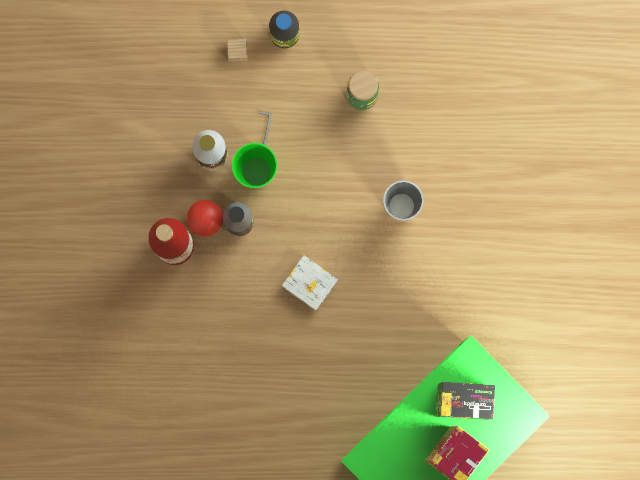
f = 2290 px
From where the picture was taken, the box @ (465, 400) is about 4.07 m away.
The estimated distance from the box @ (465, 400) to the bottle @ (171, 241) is 0.64 m.
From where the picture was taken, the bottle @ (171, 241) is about 4.29 m away.
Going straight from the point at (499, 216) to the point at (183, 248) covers 0.65 m.
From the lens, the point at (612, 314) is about 4.52 m away.
